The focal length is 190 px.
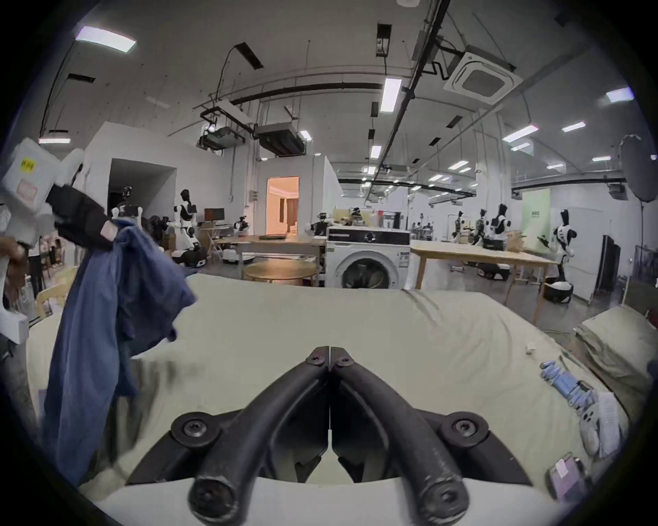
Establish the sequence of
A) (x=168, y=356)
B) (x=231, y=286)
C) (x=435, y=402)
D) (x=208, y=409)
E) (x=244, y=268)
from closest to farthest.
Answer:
(x=208, y=409) < (x=435, y=402) < (x=168, y=356) < (x=231, y=286) < (x=244, y=268)

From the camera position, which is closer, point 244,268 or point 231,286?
point 231,286

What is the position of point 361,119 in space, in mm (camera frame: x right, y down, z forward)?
(1320, -5836, 6454)

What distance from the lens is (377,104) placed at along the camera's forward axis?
5311mm

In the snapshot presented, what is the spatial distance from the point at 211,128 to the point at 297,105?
3181 millimetres

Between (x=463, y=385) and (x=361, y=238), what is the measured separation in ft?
3.576

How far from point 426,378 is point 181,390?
513mm

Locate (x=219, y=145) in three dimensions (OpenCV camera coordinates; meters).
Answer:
(-3.438, -3.727, 4.792)

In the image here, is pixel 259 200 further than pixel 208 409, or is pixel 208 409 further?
pixel 259 200

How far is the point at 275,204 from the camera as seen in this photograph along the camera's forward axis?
704.1cm

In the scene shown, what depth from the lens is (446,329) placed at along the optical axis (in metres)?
0.533

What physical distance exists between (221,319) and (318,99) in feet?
24.284

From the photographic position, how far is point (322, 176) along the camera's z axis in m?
6.010

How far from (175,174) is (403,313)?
5627 millimetres

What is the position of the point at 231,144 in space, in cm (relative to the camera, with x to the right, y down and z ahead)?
(-308.7, -378.2, 496.4)

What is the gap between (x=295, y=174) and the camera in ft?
19.717

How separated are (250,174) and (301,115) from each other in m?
3.283

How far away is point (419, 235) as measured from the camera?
23.527ft

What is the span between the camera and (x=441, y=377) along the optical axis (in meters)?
0.337

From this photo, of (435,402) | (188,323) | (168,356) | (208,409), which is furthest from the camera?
(188,323)

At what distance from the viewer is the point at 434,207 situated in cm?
721.1

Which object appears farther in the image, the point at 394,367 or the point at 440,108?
the point at 440,108

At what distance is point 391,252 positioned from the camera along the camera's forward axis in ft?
4.235
